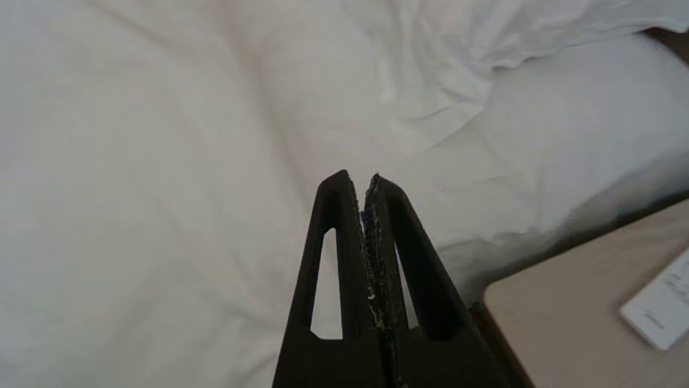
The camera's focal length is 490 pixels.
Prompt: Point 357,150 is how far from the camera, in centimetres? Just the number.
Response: 50.4

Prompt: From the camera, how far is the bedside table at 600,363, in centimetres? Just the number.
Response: 46.7

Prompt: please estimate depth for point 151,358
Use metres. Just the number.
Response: 0.361

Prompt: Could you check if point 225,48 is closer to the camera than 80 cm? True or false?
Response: True

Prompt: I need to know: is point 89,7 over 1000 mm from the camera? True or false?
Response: False

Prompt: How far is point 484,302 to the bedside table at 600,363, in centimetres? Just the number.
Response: 11.7

